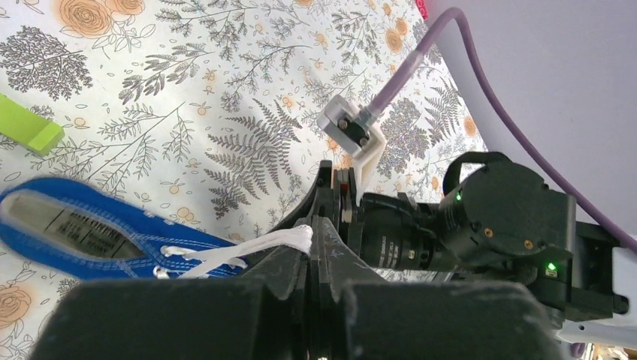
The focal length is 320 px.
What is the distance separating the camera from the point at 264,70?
0.391m

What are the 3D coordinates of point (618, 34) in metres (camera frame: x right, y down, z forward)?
(0.437, -0.218, 0.470)

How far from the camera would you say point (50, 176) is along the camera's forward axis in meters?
0.263

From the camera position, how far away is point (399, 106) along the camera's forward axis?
52.6 centimetres

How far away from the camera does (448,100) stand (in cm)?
61.0

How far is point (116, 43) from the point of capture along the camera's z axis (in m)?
0.303

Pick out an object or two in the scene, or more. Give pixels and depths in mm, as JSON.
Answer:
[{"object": "green block", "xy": [26, 127], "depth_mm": 245}]

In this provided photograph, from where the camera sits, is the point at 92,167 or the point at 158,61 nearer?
the point at 92,167

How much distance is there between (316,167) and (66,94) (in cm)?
26.3

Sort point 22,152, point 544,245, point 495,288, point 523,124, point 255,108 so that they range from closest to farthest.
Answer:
point 495,288 < point 544,245 < point 22,152 < point 255,108 < point 523,124

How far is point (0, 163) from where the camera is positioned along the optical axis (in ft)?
0.813

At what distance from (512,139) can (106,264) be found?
0.710 m

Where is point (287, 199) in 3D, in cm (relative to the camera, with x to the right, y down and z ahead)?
(-3.9, 1.9, 38.8)

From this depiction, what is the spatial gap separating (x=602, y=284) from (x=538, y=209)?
10.4 centimetres

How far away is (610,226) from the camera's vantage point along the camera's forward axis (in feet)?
0.780

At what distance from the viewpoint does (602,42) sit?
0.484 meters

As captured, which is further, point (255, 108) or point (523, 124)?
point (523, 124)
